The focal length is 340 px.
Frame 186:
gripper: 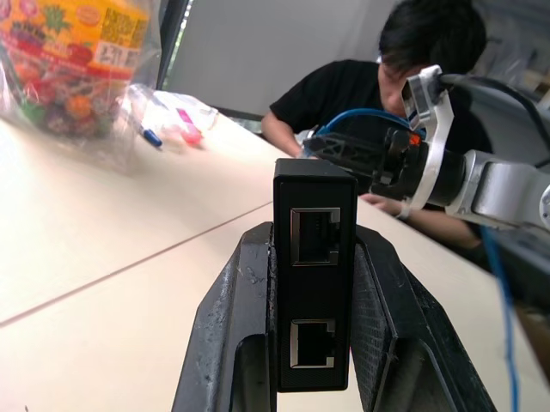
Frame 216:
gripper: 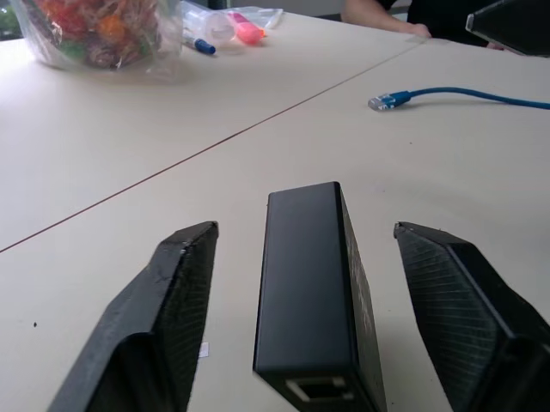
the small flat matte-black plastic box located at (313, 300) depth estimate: 7.7 centimetres
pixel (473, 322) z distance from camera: 6.3 centimetres
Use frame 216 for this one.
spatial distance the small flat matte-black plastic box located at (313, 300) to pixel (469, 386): 3.4 centimetres
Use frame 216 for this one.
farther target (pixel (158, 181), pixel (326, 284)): Pixel (158, 181)
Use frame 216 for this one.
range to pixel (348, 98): 33.3 centimetres
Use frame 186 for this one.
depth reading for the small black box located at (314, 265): 8.0 centimetres
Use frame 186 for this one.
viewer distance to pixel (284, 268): 8.0 centimetres
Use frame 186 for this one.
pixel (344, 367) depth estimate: 8.3 centimetres
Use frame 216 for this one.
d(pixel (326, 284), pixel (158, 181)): 16.6 centimetres
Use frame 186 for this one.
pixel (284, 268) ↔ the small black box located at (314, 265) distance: 0.7 centimetres
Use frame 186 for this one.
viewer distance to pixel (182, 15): 80.5 centimetres
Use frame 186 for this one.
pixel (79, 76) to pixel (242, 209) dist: 21.8 centimetres
